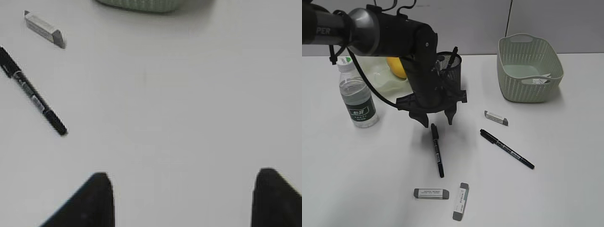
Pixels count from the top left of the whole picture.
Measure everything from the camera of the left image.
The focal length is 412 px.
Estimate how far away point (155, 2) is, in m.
0.490
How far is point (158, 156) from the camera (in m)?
0.388
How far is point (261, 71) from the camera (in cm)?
46.5
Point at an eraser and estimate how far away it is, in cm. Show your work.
Position in the image: (44, 28)
Edge pixels: (25, 17), (64, 41)
Size in the image = sqrt((64 - 25)^2 + (41 - 17)^2) = 46 px
True size ≈ 5.3 cm
Depth = focal length * true size / size in the image = 412 * 5.3 / 46 = 47.5 cm
